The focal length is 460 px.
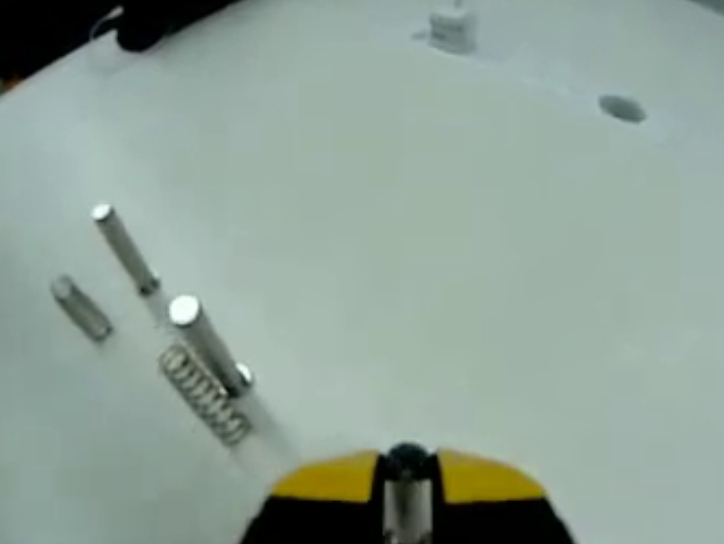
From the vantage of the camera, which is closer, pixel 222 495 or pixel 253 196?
pixel 222 495

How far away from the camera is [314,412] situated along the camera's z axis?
0.184 meters

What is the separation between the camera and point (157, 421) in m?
0.185

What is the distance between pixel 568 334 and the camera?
0.636 feet

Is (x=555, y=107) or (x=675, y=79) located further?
(x=675, y=79)

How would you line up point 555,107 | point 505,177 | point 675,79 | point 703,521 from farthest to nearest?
point 675,79
point 555,107
point 505,177
point 703,521

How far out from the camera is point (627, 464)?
152 millimetres

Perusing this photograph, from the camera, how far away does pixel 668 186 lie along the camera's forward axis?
0.824 ft

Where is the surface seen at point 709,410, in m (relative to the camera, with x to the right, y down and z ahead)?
(0.155, 0.067, 0.157)

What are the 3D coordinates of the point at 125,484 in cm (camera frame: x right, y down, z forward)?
(-10.5, 9.3, 16.6)

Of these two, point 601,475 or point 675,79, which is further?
point 675,79

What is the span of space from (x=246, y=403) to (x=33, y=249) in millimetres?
212

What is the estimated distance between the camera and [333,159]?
0.290 m

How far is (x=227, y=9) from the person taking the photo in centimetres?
54.2

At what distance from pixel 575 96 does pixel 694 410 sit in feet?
0.882

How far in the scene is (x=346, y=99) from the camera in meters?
0.341

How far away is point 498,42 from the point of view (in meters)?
0.400

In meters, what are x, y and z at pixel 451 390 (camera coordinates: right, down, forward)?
(0.036, 0.050, 0.185)

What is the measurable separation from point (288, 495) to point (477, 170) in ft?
0.767

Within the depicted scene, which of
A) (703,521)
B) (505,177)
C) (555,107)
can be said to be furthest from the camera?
(555,107)

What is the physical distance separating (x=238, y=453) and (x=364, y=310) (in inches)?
3.45

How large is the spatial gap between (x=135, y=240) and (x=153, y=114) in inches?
6.46

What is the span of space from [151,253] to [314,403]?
139mm
